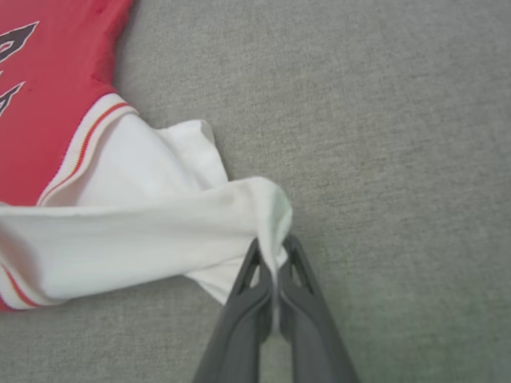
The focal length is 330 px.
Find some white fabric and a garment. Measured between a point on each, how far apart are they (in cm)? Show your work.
White fabric: at (151, 189), depth: about 13.5 cm
Garment: at (35, 188), depth: about 15.5 cm
Difference across the image: about 6.4 cm
Depth difference = 15.5 - 13.5 = 2.0 cm
Straight-line distance = sqrt(difference across the image^2 + depth difference^2) = sqrt(6.4^2 + 2.0^2) = 6.7 cm
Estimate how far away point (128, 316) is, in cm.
13.5
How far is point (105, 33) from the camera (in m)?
0.20
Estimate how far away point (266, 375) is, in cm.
11.4
